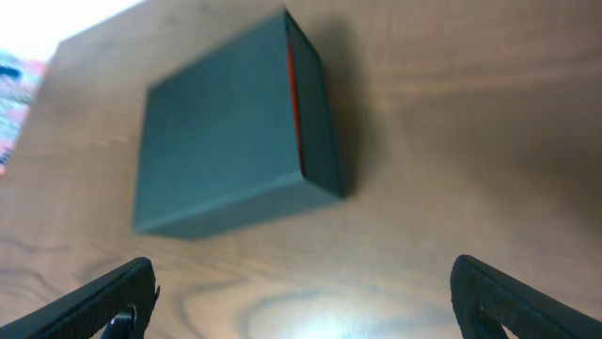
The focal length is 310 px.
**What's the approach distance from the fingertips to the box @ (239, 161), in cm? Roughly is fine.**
16 cm

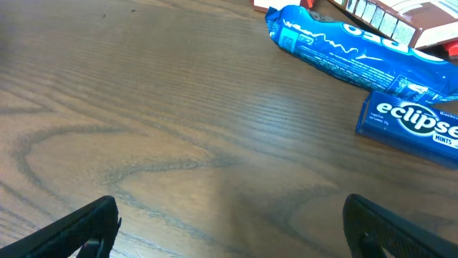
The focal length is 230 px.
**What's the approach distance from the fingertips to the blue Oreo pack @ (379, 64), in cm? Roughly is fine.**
13 cm

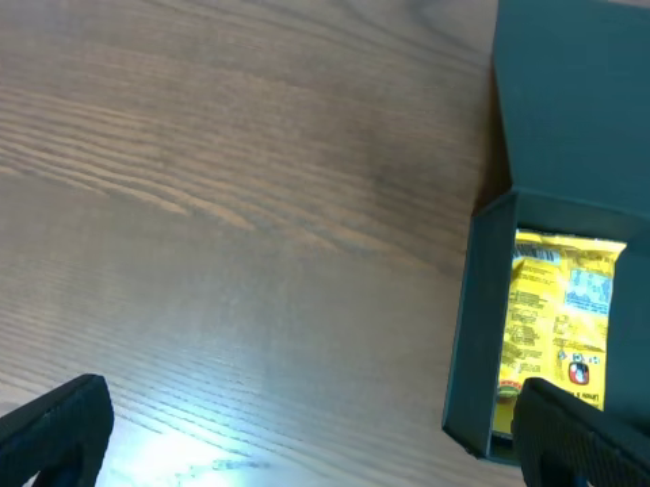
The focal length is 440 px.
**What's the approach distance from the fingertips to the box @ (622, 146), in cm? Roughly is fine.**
27 cm

